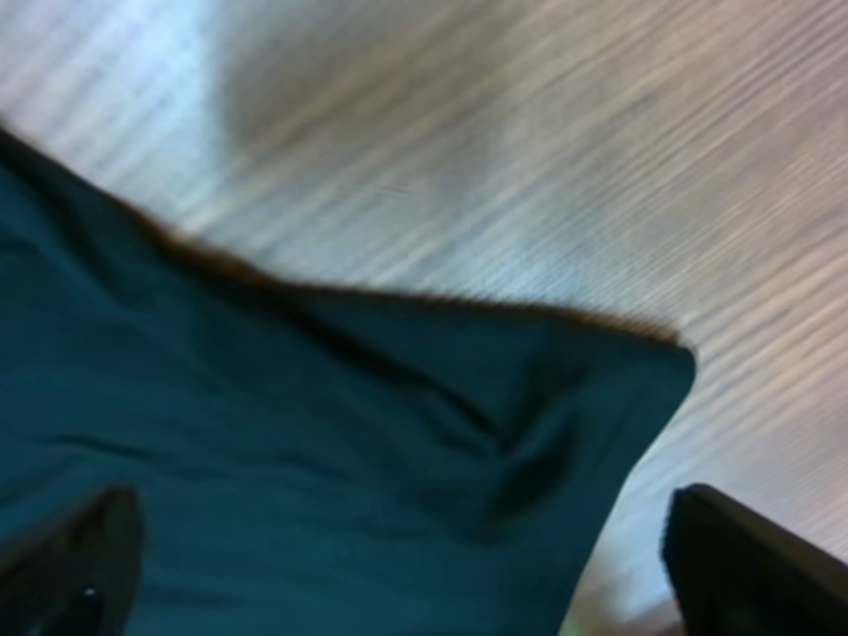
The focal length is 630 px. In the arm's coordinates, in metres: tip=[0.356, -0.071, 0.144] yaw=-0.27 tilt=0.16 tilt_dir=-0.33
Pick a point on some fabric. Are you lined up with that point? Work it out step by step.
Fabric: pixel (376, 450)
Spot straight below the gripper: (339, 205)
Error right in the image: about 0.012 m
Error up in the image: about -0.111 m
Image right, in the arm's axes = (cos(yaw), sin(yaw)) = (cos(-0.27), sin(-0.27)) = (0.964, -0.267)
Image up, in the arm's axes = (-sin(yaw), cos(yaw)) = (0.267, 0.964)
Move = error right * image right + error up * image up = 0.012 * (0.964, -0.267) + (-0.111) * (0.267, 0.964) = (-0.018, -0.110) m
New position = tip + move = (0.356, -0.071) + (-0.018, -0.110) = (0.338, -0.181) m
Length of the move = sqrt((-0.018)^2 + (-0.110)^2) = 0.111 m
Lined up (within 0.02 m)? 0.111 >= 0.02, so no
